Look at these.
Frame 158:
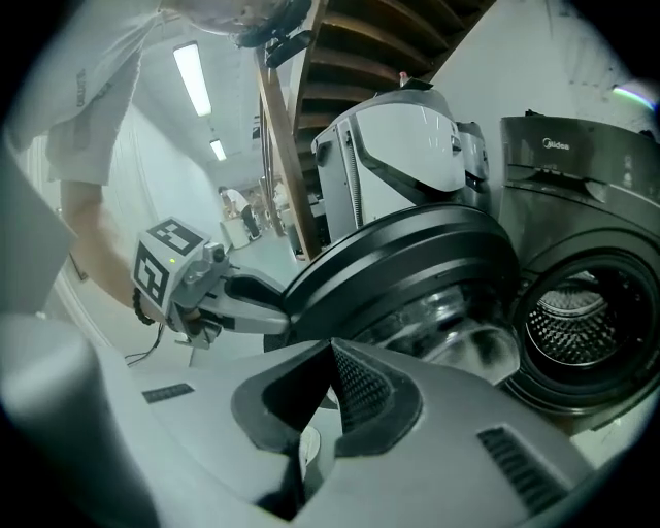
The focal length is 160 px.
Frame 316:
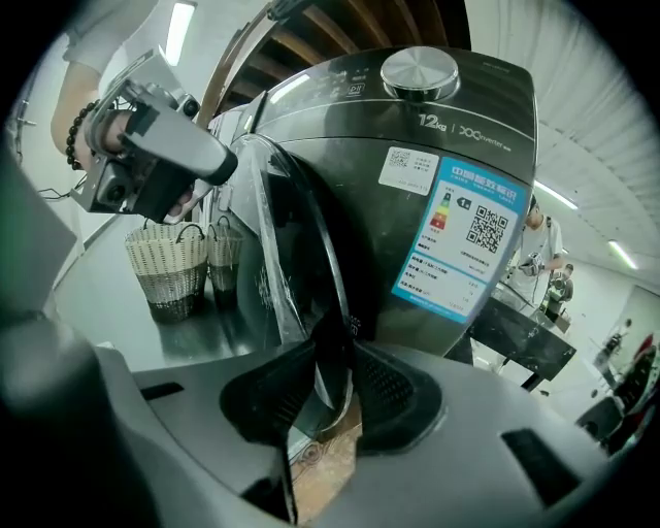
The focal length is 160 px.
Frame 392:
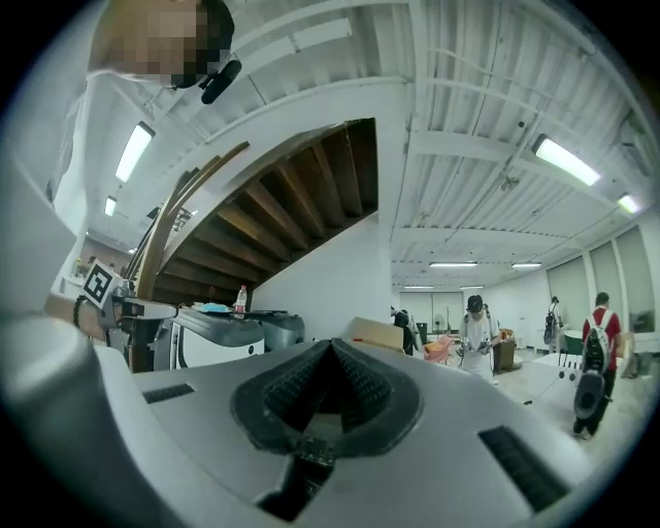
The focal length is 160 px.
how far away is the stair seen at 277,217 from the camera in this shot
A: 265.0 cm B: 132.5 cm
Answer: B
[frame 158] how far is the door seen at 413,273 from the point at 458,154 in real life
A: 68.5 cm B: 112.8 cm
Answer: A
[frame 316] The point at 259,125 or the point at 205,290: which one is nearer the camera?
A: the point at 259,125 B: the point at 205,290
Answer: A
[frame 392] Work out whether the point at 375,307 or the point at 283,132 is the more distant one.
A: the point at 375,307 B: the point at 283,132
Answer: A
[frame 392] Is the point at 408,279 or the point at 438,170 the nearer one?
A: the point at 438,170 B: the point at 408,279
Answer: A
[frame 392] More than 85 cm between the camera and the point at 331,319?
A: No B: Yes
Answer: B
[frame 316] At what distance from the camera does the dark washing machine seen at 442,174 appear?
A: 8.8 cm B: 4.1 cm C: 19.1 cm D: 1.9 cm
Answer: A
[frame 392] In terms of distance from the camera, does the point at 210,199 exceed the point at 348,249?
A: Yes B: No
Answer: B
